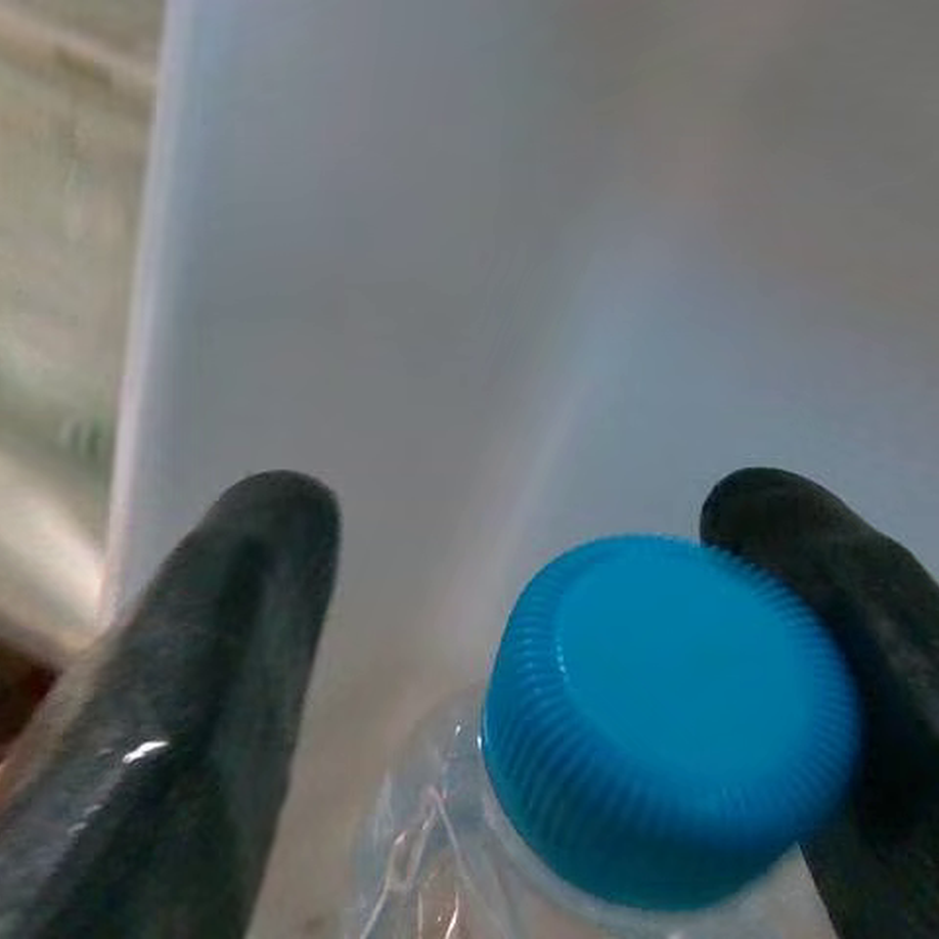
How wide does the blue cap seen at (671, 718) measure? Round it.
3 centimeters
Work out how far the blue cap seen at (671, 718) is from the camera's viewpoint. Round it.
6 centimeters
